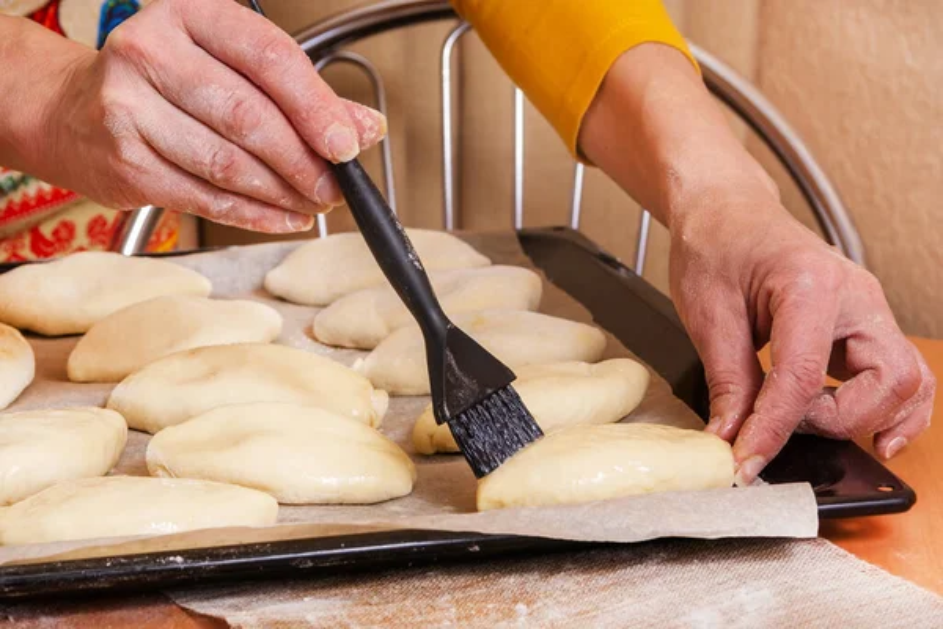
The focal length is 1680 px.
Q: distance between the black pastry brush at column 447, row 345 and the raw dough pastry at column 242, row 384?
0.133 metres
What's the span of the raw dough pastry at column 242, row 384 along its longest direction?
I'd guess 0.120 metres.
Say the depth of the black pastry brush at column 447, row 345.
I'd estimate 0.646 metres.
